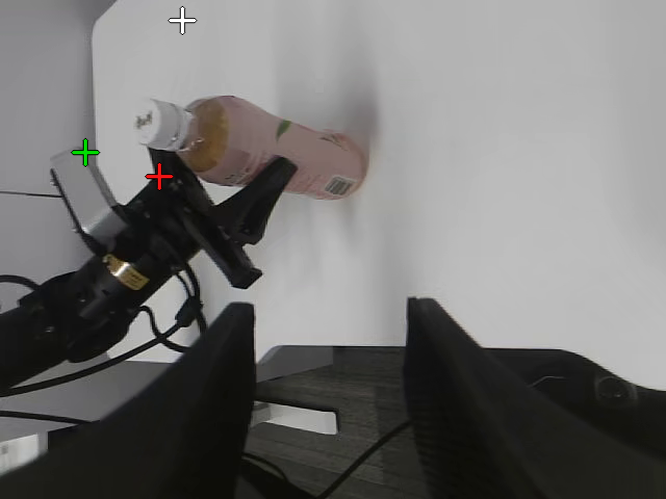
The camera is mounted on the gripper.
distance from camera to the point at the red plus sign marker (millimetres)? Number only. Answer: 398
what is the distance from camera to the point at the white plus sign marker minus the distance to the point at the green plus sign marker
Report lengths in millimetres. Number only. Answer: 367
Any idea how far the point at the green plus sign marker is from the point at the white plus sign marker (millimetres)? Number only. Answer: 442
